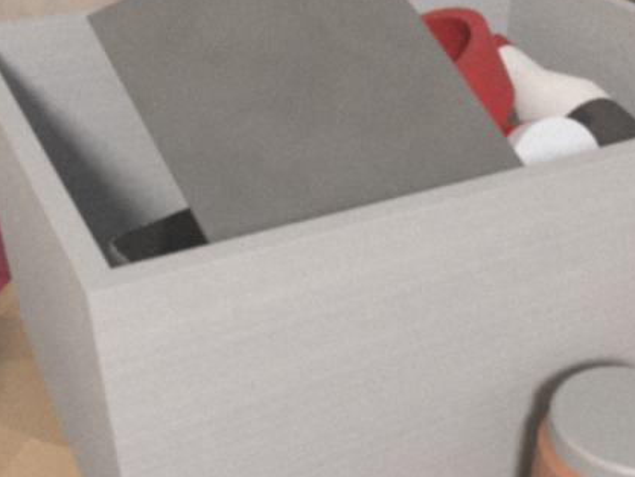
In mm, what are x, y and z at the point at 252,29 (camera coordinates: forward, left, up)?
(469, 32, 104)

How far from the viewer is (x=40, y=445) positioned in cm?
56.6

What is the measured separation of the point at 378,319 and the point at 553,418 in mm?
98

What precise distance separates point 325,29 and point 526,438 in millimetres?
236

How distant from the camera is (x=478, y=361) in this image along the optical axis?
428 mm

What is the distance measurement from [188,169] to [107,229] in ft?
0.706

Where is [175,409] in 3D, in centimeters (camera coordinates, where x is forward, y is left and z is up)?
(35.8, 5.5, -6.6)

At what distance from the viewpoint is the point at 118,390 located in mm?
342

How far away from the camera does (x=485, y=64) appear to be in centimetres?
52.4

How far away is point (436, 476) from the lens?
45.5 centimetres

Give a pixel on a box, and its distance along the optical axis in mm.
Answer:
(294, 83), 454 mm

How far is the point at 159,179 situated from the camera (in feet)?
2.095

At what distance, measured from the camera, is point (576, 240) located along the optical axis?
0.417m

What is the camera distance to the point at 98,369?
0.341 meters

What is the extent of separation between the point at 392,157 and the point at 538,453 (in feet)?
0.511
